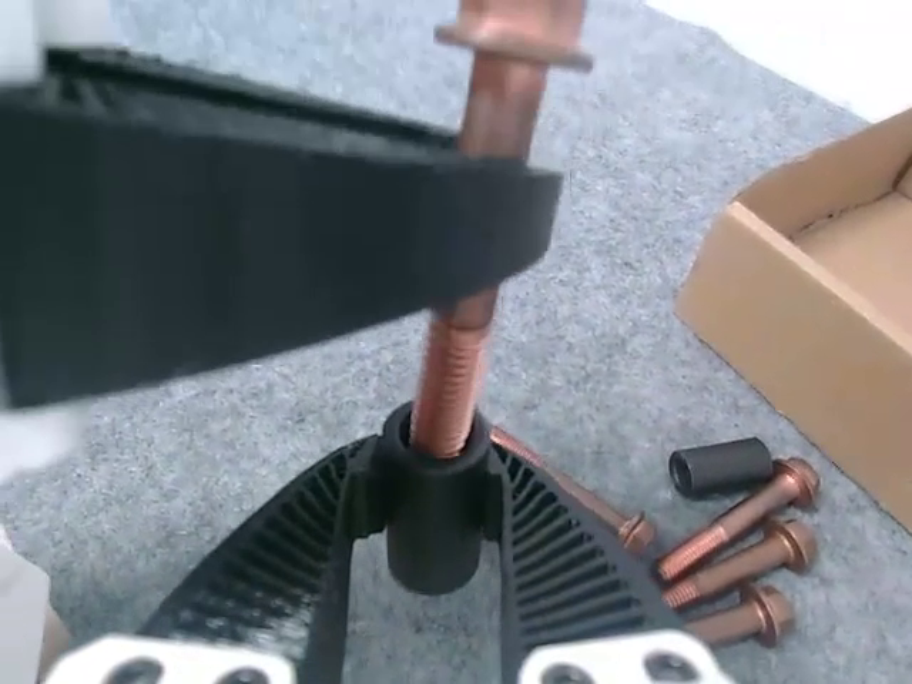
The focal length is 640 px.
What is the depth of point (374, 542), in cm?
23.4
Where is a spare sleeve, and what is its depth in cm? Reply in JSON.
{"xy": [720, 468], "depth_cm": 24.3}
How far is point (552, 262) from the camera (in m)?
0.324
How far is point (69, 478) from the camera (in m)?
0.238
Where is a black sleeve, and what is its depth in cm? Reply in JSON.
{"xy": [432, 519], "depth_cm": 12.0}
